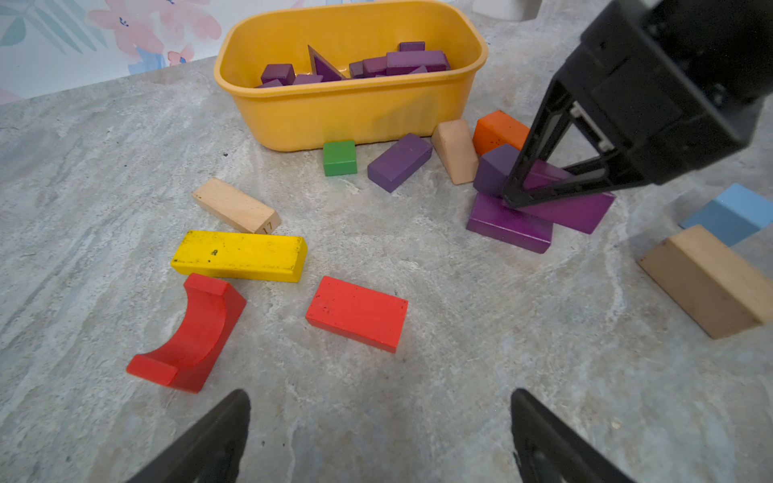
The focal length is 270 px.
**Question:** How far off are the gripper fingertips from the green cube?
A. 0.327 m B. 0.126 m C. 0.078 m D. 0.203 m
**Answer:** D

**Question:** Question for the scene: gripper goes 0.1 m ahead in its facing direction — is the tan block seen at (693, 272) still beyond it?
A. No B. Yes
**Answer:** A

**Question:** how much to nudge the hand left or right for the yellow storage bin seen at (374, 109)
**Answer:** Left 0.006 m.

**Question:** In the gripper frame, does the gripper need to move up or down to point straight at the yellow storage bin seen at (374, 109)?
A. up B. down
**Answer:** A

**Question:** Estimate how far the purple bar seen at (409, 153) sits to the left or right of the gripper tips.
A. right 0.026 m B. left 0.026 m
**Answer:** A

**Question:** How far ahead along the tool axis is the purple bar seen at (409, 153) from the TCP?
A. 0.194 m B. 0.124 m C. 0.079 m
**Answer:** A

